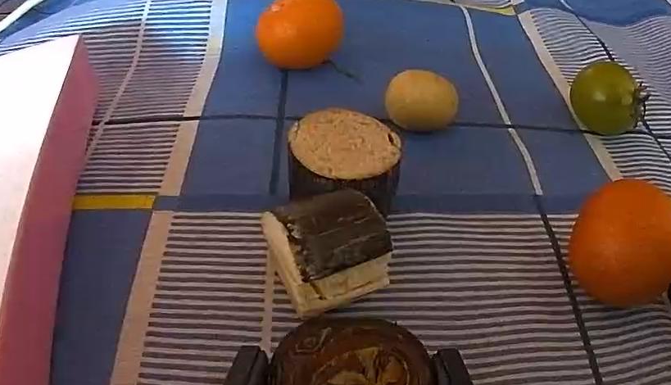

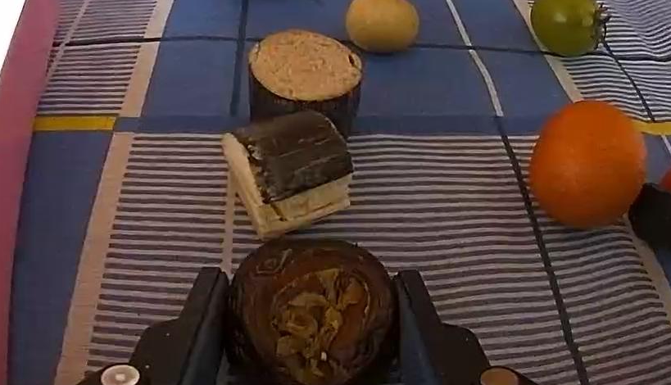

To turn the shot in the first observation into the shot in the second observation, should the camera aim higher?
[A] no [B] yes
[A] no
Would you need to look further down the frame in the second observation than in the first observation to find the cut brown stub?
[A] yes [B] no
[B] no
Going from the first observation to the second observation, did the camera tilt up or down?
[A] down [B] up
[A] down
